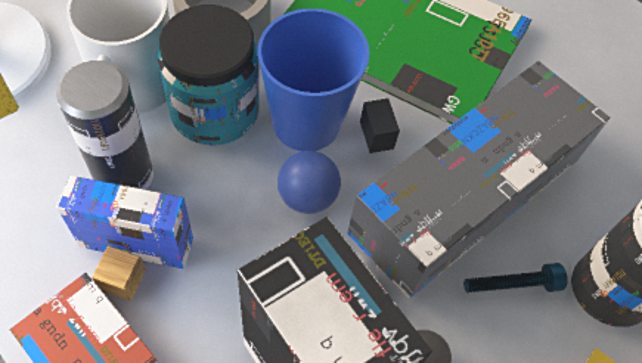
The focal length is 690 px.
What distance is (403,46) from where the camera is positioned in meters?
0.68

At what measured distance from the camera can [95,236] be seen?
0.54m

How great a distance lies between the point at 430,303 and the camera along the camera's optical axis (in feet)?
1.86

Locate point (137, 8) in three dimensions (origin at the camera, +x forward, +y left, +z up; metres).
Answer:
(0.633, 0.170, 0.161)

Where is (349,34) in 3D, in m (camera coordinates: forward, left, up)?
(0.581, -0.022, 0.121)

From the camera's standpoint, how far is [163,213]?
507 millimetres

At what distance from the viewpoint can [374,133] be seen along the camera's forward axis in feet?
2.00

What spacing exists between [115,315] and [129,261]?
0.145ft

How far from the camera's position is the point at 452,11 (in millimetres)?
706

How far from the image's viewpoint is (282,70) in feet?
2.02

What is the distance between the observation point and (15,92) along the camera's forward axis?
62.7 cm

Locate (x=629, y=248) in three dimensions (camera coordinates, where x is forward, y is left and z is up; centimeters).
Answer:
(49.2, -20.9, -4.6)

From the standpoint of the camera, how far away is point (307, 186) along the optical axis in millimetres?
558
